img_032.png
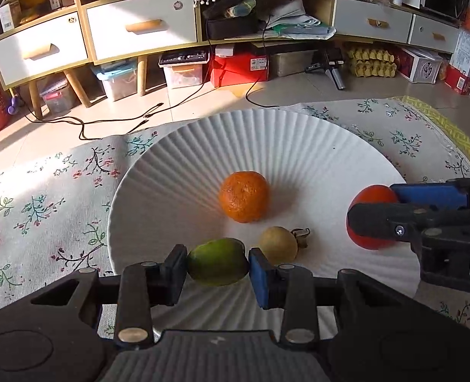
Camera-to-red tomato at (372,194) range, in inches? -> around 6.0 inches
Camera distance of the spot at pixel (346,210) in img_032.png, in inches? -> around 8.0 inches
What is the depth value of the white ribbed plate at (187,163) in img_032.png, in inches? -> around 8.6 inches
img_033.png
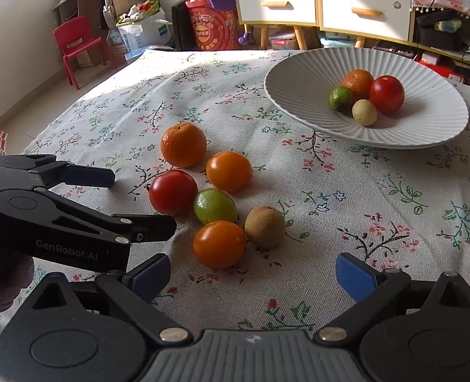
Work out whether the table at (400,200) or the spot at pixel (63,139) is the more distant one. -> the spot at pixel (63,139)
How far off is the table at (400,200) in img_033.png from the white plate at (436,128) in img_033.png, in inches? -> around 3.3 inches
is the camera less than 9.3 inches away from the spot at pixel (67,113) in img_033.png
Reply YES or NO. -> NO
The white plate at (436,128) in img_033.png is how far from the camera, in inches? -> around 7.2 inches
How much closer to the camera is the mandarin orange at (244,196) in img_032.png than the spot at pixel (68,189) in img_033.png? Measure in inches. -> 2.9 inches
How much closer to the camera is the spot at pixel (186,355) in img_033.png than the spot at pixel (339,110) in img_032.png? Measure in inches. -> 10.5 inches
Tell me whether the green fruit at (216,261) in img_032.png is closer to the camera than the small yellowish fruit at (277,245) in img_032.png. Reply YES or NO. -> YES
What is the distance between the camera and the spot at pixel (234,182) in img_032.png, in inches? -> around 7.7 inches
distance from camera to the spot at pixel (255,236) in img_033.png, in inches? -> around 6.3 inches
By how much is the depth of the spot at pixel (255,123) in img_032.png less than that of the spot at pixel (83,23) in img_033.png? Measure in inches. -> 50.0 inches
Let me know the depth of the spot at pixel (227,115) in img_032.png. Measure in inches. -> around 9.5 inches
